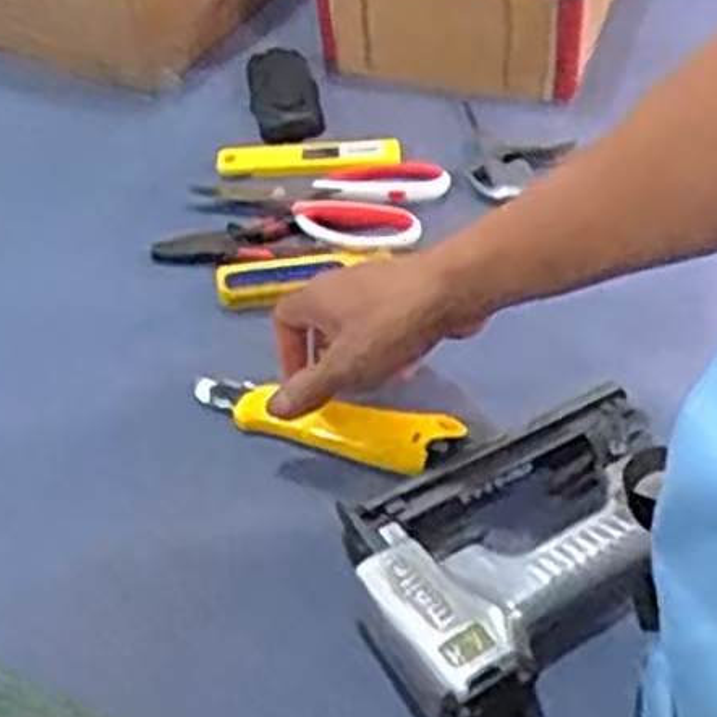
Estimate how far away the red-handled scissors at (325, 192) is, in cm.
83.2
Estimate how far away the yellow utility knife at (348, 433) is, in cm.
67.5
